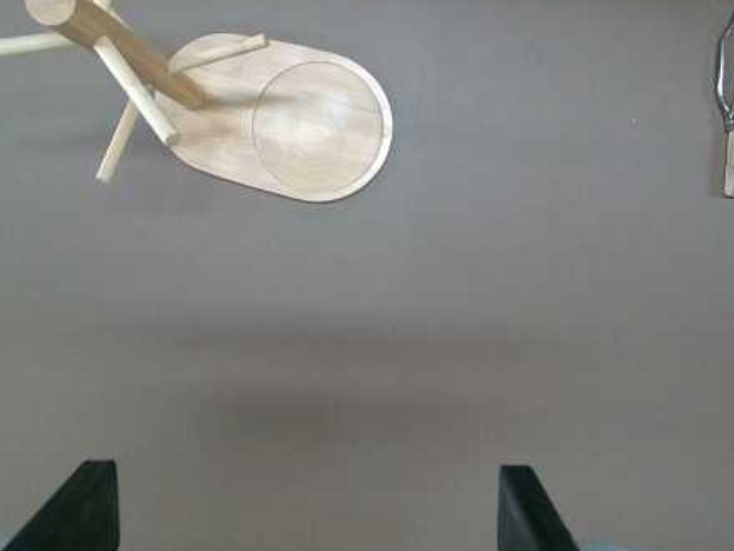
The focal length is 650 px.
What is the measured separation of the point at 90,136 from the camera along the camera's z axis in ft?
1.91

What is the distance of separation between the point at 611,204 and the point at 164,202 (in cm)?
41.6

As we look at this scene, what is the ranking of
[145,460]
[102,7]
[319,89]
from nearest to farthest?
[102,7] < [319,89] < [145,460]

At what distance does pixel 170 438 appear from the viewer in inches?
24.22

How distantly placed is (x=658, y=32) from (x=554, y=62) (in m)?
0.10

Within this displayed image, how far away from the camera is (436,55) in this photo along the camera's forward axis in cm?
58.4

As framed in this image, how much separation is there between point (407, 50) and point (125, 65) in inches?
12.38

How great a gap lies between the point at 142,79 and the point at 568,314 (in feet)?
1.40

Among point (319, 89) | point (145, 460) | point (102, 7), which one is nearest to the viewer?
point (102, 7)

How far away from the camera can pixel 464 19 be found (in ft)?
1.91

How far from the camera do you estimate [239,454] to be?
2.032 ft

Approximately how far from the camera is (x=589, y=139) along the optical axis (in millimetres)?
598

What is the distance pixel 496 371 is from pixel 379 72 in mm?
299

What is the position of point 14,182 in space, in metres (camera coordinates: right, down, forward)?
(-0.327, -0.086, 0.583)

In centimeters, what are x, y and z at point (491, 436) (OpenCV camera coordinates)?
(11.8, 15.2, 62.6)

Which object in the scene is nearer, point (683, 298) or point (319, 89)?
point (319, 89)

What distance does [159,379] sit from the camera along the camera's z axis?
60.9 centimetres

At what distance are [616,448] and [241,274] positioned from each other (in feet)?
1.29

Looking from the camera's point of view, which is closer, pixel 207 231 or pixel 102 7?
pixel 102 7

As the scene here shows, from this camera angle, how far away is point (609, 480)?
0.64 m

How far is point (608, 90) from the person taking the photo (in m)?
0.59

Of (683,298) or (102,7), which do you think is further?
(683,298)

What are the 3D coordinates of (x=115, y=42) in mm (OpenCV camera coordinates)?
(-141, -131, 352)
